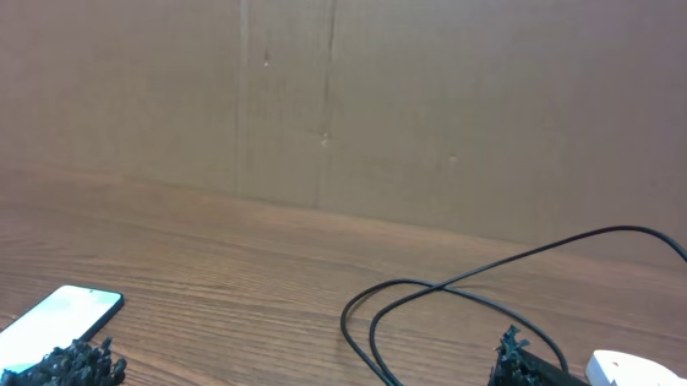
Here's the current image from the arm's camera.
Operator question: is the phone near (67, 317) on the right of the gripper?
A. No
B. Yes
A.
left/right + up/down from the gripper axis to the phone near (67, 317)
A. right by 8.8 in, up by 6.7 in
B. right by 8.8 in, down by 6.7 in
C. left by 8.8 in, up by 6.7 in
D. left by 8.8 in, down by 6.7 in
D.
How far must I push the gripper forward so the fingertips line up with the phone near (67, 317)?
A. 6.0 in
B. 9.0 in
B.
